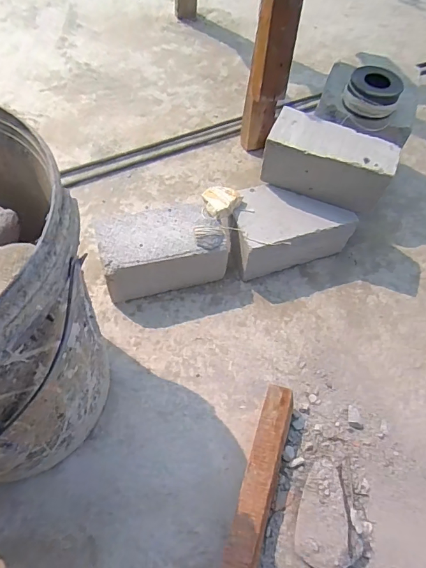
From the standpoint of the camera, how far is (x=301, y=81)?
108.2 centimetres

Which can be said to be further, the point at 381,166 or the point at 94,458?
the point at 381,166

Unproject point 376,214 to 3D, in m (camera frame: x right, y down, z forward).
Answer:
(0.327, -0.140, 0.841)

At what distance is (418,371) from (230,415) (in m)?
0.31

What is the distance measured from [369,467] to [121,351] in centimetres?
40.0

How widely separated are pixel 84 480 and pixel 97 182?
55.9cm

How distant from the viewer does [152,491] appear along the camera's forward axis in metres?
0.56

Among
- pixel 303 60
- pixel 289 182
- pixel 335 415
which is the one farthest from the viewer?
pixel 303 60

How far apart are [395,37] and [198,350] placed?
1126 mm

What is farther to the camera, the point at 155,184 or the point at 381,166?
the point at 155,184

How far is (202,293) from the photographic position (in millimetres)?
724

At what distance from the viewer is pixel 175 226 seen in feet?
2.19

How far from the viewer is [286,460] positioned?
0.57 meters

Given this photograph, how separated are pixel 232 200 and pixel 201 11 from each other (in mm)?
856

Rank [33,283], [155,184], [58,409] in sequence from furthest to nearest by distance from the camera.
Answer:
[155,184]
[58,409]
[33,283]

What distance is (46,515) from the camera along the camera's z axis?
53.4 centimetres

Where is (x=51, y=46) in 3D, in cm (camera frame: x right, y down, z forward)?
(-42.2, -62.0, 109.8)

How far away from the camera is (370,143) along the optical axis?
2.156 feet

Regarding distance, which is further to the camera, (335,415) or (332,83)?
(332,83)

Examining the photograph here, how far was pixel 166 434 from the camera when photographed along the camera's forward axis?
23.46 inches

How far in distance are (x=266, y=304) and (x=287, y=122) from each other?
29.9cm

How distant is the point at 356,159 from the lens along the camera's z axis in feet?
2.08

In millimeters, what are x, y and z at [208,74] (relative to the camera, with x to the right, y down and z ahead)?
(-12, -532, 1069)
